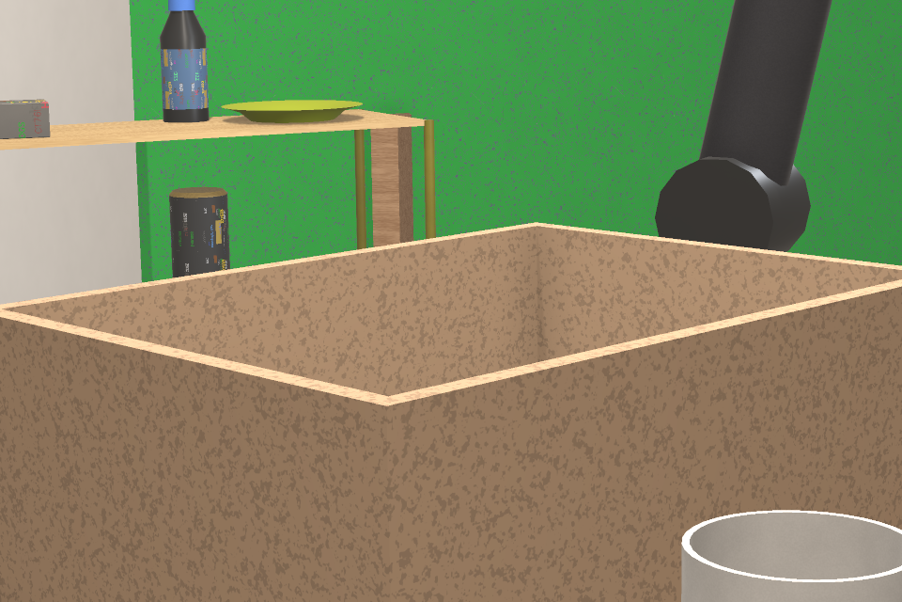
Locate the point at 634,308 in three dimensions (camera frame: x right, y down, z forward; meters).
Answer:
(0.109, 0.005, 1.122)

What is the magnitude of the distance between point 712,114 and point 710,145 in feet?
0.071

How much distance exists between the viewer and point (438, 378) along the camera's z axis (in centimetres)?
112.5

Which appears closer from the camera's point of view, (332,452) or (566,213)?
(332,452)

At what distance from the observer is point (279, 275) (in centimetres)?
103.1

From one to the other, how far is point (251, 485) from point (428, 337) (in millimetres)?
360

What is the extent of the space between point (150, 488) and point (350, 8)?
290.0cm

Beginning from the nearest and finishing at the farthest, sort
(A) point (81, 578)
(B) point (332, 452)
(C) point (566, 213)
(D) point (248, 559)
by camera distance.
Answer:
(B) point (332, 452), (D) point (248, 559), (A) point (81, 578), (C) point (566, 213)

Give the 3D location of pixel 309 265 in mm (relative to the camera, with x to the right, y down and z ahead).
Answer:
(-78, -19, 1045)

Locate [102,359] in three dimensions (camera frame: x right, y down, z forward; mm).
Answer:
(-154, 26, 833)

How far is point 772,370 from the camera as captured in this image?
86.8 centimetres

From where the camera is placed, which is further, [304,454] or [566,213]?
[566,213]

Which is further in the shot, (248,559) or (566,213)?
(566,213)

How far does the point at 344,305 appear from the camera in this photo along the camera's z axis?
1.066 meters

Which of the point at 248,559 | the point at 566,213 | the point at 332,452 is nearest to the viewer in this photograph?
the point at 332,452

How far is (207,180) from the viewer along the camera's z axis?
3569 mm

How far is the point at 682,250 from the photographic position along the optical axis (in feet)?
3.574

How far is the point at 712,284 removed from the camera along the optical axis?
107.7 centimetres

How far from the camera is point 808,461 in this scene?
89.7 centimetres

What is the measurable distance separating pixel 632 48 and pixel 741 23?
2683 millimetres

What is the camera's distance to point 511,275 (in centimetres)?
115.9

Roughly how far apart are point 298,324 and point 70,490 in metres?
0.212

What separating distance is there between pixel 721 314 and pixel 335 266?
22.1 cm
